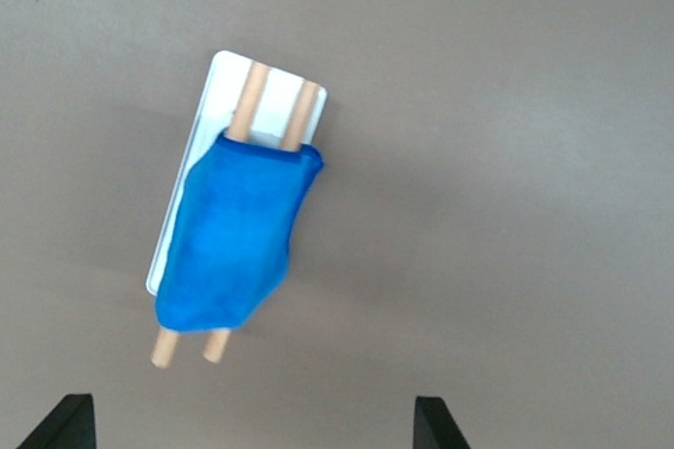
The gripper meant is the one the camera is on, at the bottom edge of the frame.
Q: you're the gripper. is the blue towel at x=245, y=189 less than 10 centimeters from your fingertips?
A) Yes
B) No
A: B
